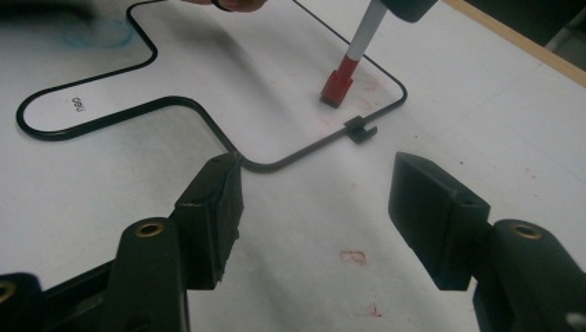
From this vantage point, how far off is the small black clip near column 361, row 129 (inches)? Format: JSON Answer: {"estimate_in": 8.5}
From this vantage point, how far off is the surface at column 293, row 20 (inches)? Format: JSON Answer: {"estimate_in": 11.4}
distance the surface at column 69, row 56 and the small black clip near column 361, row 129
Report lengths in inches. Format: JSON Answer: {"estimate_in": 8.4}
